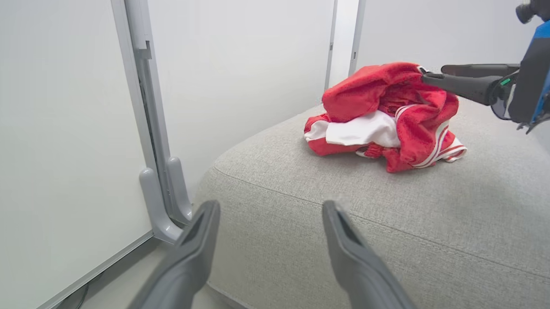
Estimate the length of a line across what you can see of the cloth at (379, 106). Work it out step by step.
True span ≈ 13.4 cm
Endpoints: (373, 66), (390, 172)
Span in the image = √((390 - 373)² + (172 - 66)²) = 107 px
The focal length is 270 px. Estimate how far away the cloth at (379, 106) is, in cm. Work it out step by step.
Depth = focal length × true span / span in the image = 270 × 13.4 / 107 = 33.8 cm
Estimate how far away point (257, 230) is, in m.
0.36
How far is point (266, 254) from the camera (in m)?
0.37
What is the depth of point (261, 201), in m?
0.36
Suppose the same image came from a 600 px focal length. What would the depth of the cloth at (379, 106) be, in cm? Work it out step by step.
Depth = focal length × true span / span in the image = 600 × 13.4 / 107 = 75.1 cm
